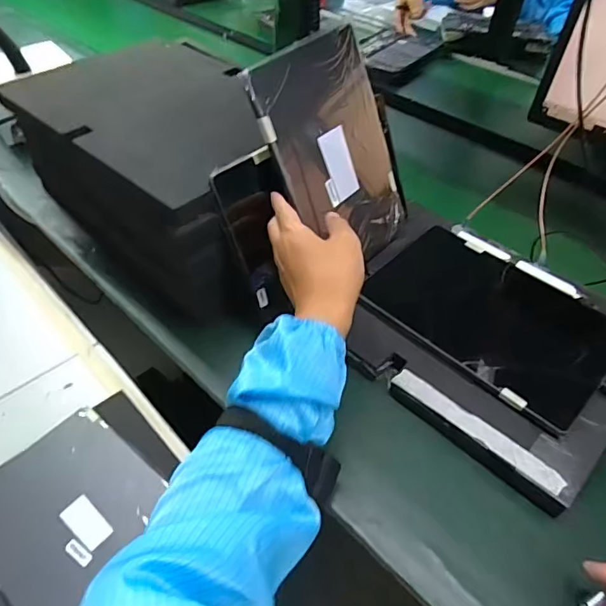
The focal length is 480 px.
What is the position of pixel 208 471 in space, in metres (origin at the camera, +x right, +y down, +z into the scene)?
(-0.062, 0.111, 0.315)

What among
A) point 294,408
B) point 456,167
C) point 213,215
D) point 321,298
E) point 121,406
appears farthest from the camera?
point 456,167

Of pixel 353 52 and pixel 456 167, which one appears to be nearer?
pixel 353 52

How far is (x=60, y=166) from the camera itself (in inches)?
24.85

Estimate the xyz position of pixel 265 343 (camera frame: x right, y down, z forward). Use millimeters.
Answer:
(-30, 32, 375)

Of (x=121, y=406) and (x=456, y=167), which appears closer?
(x=121, y=406)

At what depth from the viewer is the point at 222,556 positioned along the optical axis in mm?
272

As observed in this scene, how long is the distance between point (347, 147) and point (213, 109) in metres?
0.176

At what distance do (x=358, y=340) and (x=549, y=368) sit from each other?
344 millimetres

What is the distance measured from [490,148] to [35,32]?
3.449 feet

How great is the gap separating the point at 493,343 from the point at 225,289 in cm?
45.3

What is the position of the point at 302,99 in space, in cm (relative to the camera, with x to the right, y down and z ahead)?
(0.0, -20.3, 47.7)

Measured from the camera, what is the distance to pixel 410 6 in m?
1.180

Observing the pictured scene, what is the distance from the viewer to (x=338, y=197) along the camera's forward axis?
534 millimetres

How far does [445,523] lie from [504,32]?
1051mm

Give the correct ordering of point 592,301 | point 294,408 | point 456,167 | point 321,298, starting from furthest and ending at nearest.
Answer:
point 456,167, point 592,301, point 321,298, point 294,408

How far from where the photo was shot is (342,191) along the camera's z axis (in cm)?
53.8

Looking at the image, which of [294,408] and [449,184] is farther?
[449,184]

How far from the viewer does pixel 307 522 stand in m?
0.328

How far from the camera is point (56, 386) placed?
2.137 feet

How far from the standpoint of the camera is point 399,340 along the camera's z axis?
51.2 cm

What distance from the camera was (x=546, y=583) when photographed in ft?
1.256

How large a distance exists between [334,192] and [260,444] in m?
0.302
